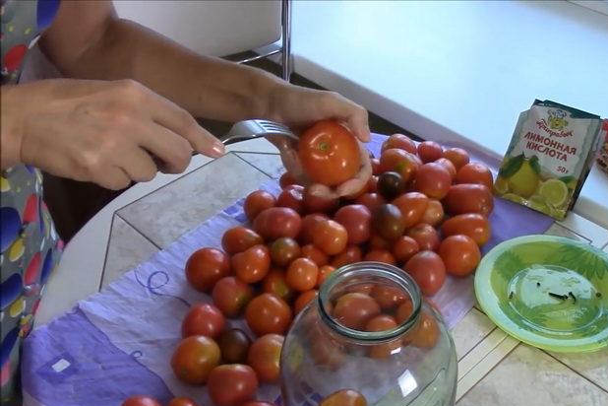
Do you know how wide the red tomato at pixel (329, 153) is? In meters, please.

0.07 m.

how far is it the metal fork at pixel (255, 131) to the green plate at pixel (561, 275)
In meters, please.

0.37 m.

